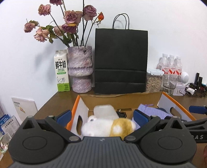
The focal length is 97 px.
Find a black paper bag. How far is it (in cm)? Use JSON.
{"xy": [121, 60], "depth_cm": 44.0}
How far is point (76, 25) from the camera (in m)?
0.323
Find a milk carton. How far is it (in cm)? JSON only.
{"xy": [62, 72], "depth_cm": 49.2}
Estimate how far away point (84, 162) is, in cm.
3.8
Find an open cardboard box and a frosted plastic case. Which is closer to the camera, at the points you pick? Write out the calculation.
Open cardboard box: pixel (123, 100), depth ≈ 34.3 cm
Frosted plastic case: pixel (104, 112), depth ≈ 27.6 cm
Comparison: 27.6 < 34.3
Closer: frosted plastic case
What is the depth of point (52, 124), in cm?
7.5
